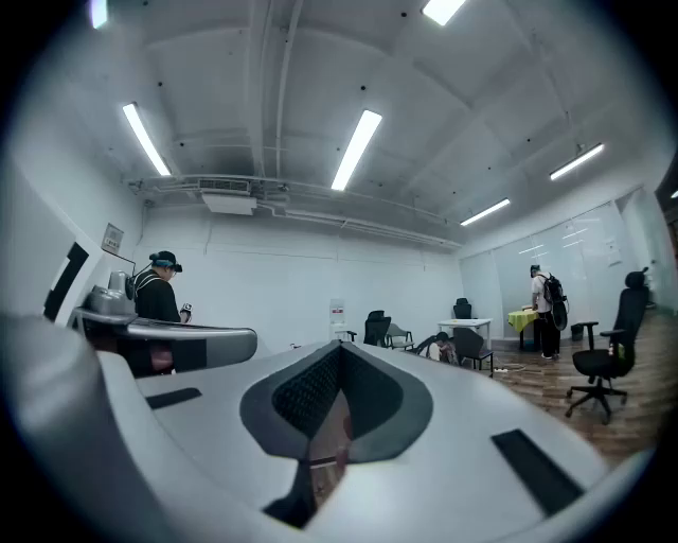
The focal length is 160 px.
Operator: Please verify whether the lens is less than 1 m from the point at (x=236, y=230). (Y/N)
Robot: N
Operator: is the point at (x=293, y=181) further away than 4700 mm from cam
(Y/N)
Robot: N
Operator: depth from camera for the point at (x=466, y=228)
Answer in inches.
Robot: 176.2 in
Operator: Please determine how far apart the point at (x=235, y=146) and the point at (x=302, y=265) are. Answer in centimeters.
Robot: 277.7 cm
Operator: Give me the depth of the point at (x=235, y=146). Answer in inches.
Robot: 89.2 in
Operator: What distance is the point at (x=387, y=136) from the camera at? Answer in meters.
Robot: 2.475 m
